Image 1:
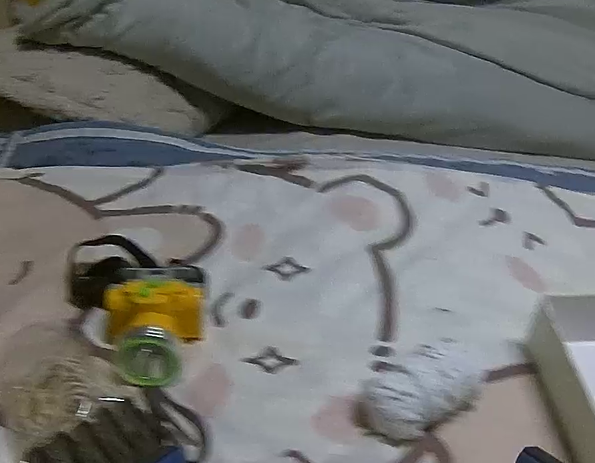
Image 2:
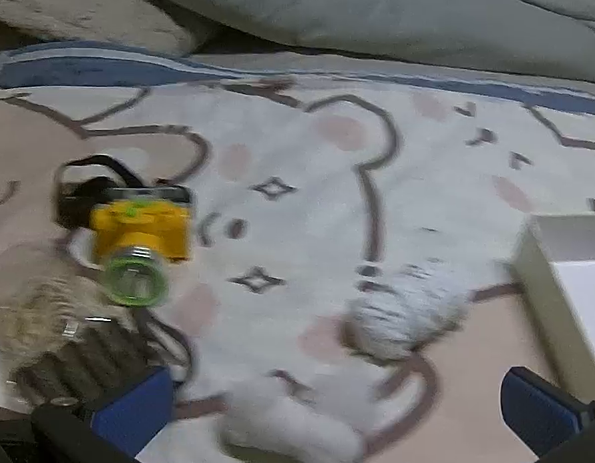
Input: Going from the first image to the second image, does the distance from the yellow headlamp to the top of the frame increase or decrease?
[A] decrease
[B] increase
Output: [A]
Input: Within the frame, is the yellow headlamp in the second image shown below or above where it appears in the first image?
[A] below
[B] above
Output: [B]
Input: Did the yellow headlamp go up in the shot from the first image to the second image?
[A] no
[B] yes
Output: [B]
